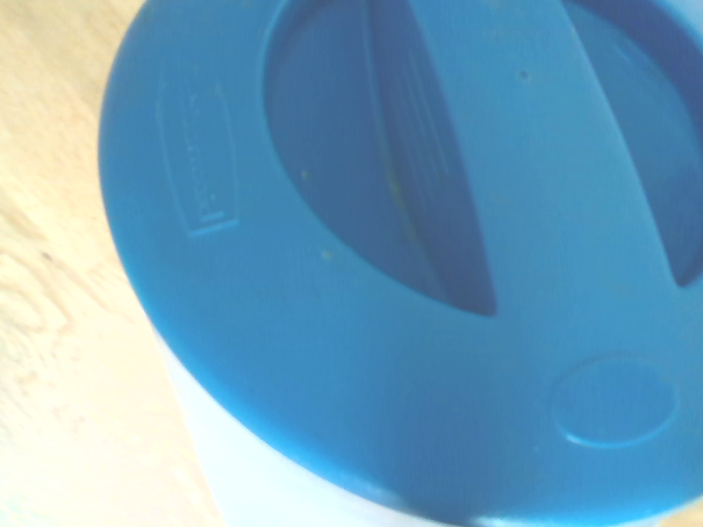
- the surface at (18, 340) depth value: 32.7 cm.
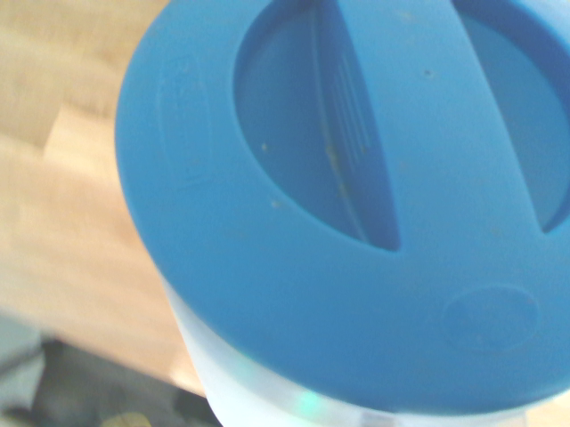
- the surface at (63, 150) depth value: 54.1 cm.
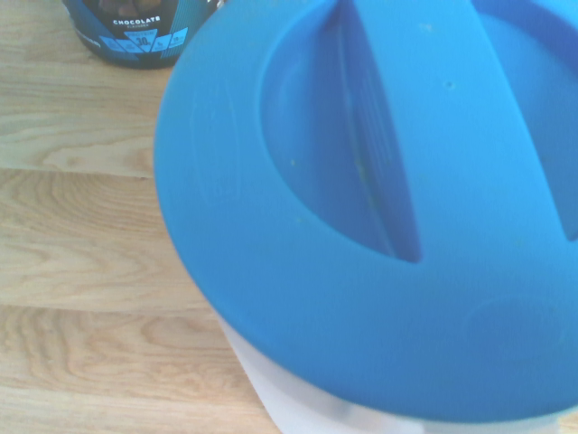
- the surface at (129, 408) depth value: 32.7 cm.
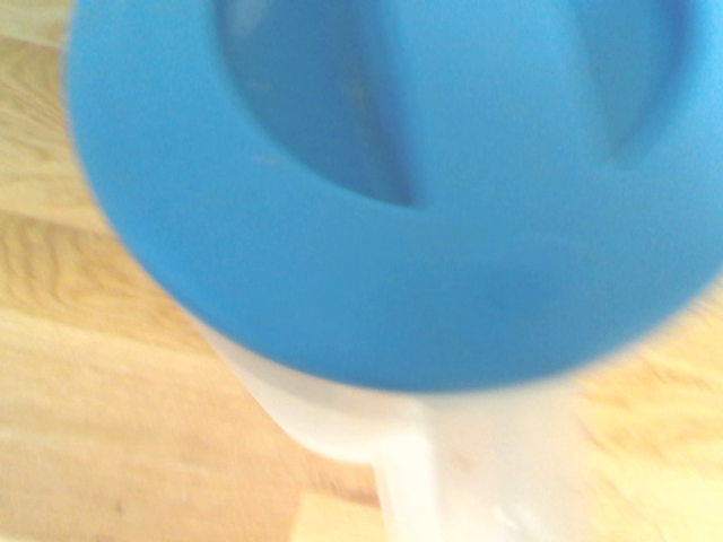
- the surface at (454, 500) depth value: 31.7 cm.
